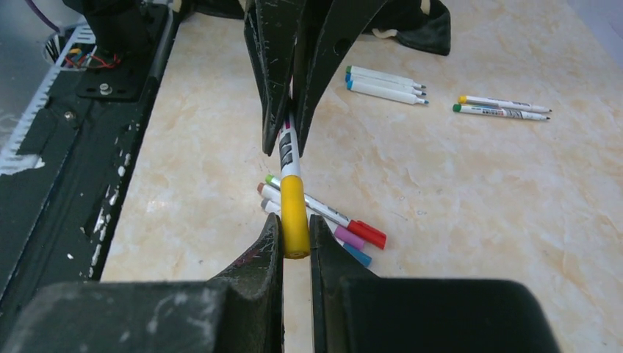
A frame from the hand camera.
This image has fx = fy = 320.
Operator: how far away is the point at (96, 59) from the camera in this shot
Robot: About 400 millimeters
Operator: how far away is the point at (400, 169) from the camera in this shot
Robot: About 370 millimeters
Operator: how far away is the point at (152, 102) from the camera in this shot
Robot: About 397 millimeters
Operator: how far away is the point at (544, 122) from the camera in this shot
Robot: About 431 millimeters
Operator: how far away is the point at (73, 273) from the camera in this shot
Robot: About 279 millimeters
